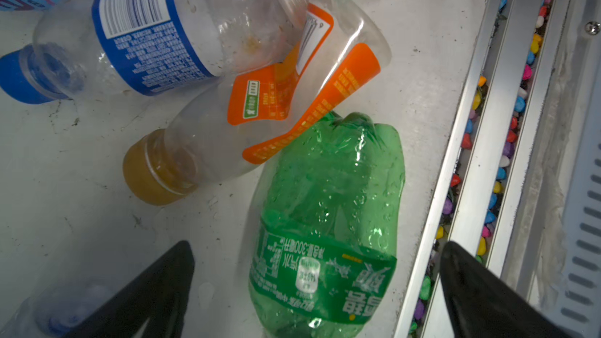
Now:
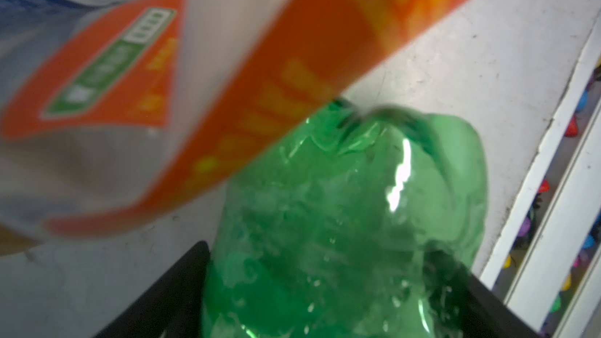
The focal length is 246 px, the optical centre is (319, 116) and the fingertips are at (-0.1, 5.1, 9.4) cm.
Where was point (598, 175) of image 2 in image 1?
[486, 171]
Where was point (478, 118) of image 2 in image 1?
[407, 135]
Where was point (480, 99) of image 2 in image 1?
[407, 123]
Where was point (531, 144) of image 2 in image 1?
[440, 150]
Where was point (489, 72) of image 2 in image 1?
[410, 109]
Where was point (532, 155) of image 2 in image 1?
[441, 156]
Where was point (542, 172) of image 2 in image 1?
[451, 169]
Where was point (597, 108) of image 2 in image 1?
[478, 131]
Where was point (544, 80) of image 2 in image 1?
[441, 114]
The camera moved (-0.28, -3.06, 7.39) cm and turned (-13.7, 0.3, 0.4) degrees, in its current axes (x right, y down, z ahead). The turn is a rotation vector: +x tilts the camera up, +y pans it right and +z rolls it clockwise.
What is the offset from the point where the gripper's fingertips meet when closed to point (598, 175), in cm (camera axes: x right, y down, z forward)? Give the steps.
Match in image 1: (486, 171)
Lens distortion: small
Without the rotation = (486, 171) rotated by (13.7, -0.3, -0.4) degrees = (480, 110)
Parallax in x = 480 − 598 = -118 px
Pixels from centre = 480 − 319 = 161 px
Depth = (focal length × move right − pixels from centre × move ahead) / parallax = (246 × (-0.28) − 161 × 7.39) / (-118) = (-68.88 − 1189.79) / (-118) = -1258.67 / (-118) = 10.7 cm
Right of the camera ≈ 12.2 cm
Down from the camera ≈ 2.4 cm
Offset = (right, down, depth) − fingertips = (12.2, 2.4, 10.7) − (-0.1, 5.1, 9.4) = (12.3, -2.7, 1.3) cm
Would closing now pinch that exact spot? no
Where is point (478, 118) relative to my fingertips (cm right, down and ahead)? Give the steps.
Match in image 1: (407, 135)
Lens distortion: small
Without the rotation = (407, 135) rotated by (13.7, -0.3, -0.4) degrees = (406, 75)
Parallax in x = 406 − 478 = -72 px
Pixels from centre = 406 − 319 = 87 px
Depth = (focal length × move right − pixels from centre × move ahead) / parallax = (246 × (-0.28) − 87 × 7.39) / (-72) = (-68.88 − 642.93) / (-72) = -711.81 / (-72) = 9.9 cm
Right of the camera = (x − centre x) × depth / focal length = (478 − 319) × 9.9 / 246 = 6.4 cm
Down from the camera = (y − centre y) × depth / focal length = (118 − 116) × 9.9 / 246 = 0.1 cm
Offset = (right, down, depth) − fingertips = (6.4, 0.1, 9.9) − (-0.1, 5.1, 9.4) = (6.5, -5.0, 0.5) cm
Would closing now pinch that exact spot? no
